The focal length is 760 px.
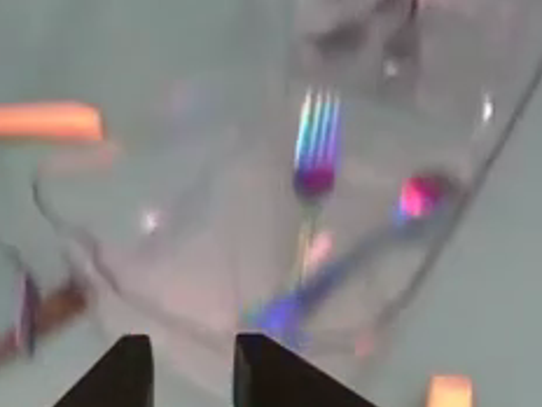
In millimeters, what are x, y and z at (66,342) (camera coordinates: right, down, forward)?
(-110, 75, 392)

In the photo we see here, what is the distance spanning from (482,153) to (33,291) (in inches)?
11.40

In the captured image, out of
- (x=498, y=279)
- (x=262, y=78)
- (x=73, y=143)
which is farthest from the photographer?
(x=262, y=78)

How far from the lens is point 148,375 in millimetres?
88

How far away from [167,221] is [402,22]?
258 mm

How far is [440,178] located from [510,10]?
0.197 metres

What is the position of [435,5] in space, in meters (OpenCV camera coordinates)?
(0.120, -0.149, 0.616)

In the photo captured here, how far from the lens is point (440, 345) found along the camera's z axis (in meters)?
0.408

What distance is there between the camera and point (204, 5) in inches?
24.25

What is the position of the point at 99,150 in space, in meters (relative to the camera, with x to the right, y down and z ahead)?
(-0.115, -0.035, 0.497)

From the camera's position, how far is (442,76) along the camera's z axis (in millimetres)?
558

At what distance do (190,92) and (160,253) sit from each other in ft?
0.489

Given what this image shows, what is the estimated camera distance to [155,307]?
0.411m

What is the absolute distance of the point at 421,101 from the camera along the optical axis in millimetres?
539

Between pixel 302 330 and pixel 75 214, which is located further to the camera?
pixel 75 214

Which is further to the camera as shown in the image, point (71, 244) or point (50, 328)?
point (71, 244)

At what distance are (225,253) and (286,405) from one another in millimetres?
359

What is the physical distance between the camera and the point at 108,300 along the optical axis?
41.3 cm

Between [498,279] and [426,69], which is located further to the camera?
[426,69]

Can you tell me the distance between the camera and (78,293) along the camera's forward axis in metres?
0.413

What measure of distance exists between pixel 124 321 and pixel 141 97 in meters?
0.193

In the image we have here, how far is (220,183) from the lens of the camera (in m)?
0.480

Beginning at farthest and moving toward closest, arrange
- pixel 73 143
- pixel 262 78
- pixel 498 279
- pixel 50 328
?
pixel 262 78, pixel 73 143, pixel 498 279, pixel 50 328
